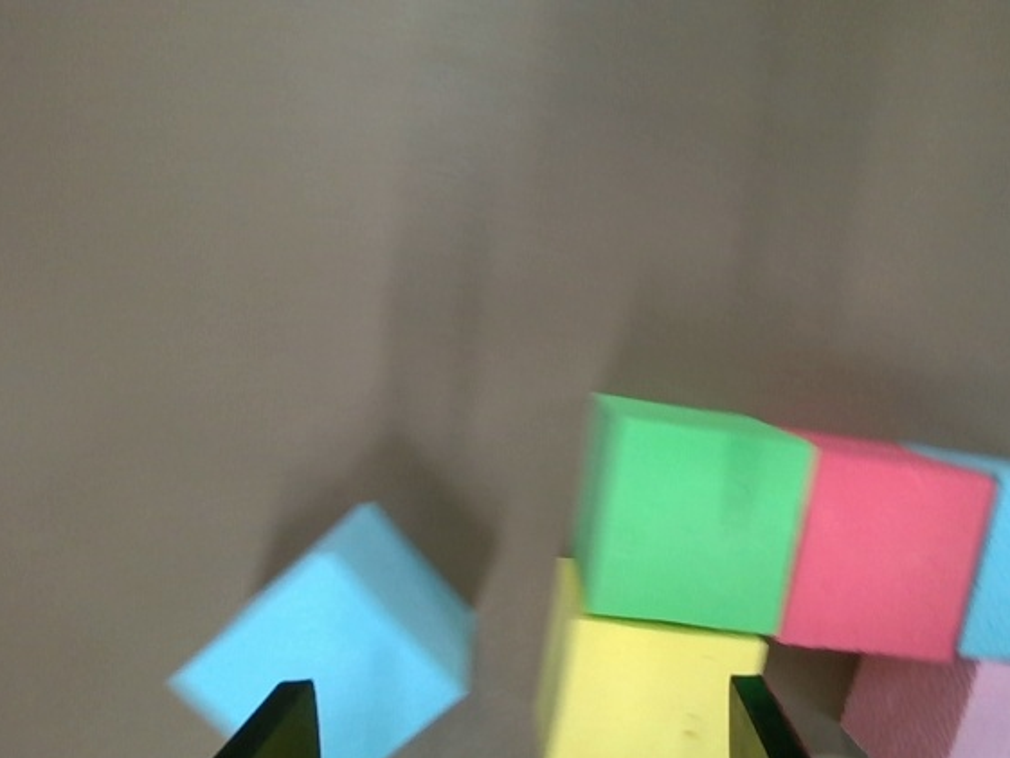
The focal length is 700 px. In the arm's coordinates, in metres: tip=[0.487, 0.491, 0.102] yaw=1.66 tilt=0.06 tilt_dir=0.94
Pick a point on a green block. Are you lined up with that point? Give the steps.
Green block: pixel (692, 514)
Going straight down, the gripper lands at: (525, 549)
Gap right in the picture ≈ 0.050 m
Gap up in the picture ≈ 0.029 m
Picture right, in the arm's axes = (cos(yaw), sin(yaw)) = (cos(1.66), sin(1.66)) = (-0.089, 0.996)
Picture up, in the arm's axes = (-sin(yaw), cos(yaw)) = (-0.996, -0.089)
Move = gap right × picture right + gap up × picture up = 0.050 × (-0.089, 0.996) + 0.029 × (-0.996, -0.089) = (-0.033, 0.047) m
Goal = tip + move = (0.487, 0.491) + (-0.033, 0.047) = (0.454, 0.538) m
Length of the move = √((-0.033)² + 0.047²) = 0.057 m
Lined up (within 0.02 m)? 0.057 ≥ 0.02, so no
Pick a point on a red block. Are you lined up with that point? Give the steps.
Red block: pixel (888, 546)
Going straight down, the gripper lands at: (525, 549)
Gap right in the picture ≈ 0.112 m
Gap up in the picture ≈ 0.016 m
Picture right, in the arm's axes = (cos(yaw), sin(yaw)) = (cos(1.66), sin(1.66)) = (-0.089, 0.996)
Picture up, in the arm's axes = (-sin(yaw), cos(yaw)) = (-0.996, -0.089)
Move = gap right × picture right + gap up × picture up = 0.112 × (-0.089, 0.996) + 0.016 × (-0.996, -0.089) = (-0.026, 0.110) m
Goal = tip + move = (0.487, 0.491) + (-0.026, 0.110) = (0.461, 0.601) m
Length of the move = √((-0.026)² + 0.110²) = 0.113 m
Lined up (within 0.02 m)? 0.113 ≥ 0.02, so no
